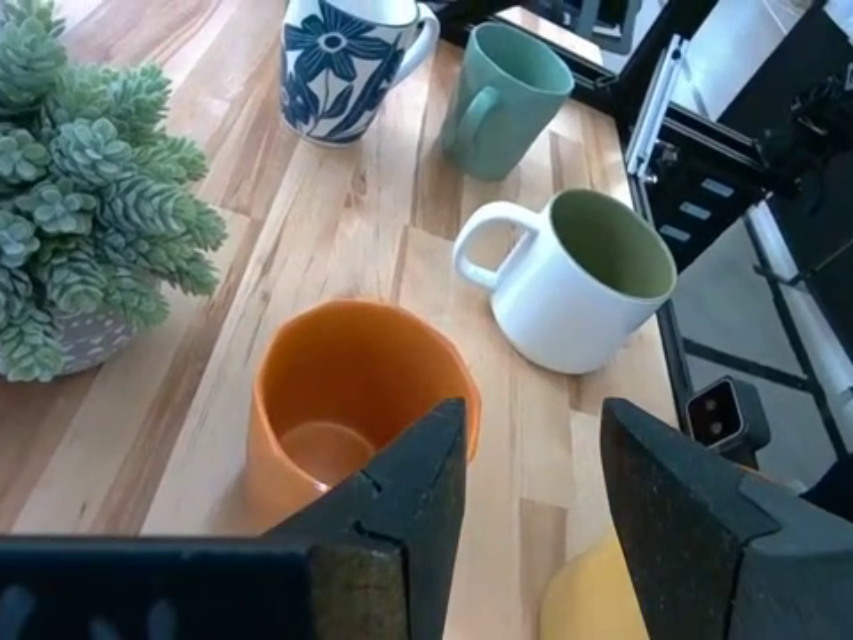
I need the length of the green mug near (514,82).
Estimated 12.2 cm.

